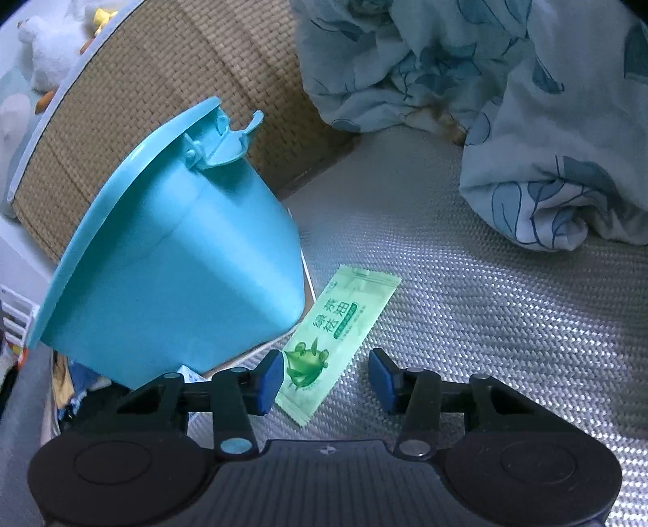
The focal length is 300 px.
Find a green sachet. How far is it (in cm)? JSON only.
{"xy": [329, 335], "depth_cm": 18.4}
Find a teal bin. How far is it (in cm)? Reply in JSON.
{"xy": [181, 264], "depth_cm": 15.0}
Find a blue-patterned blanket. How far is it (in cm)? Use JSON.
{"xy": [545, 83], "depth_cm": 9.4}
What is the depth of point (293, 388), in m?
0.176
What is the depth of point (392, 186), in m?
0.242
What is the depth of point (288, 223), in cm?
27.6
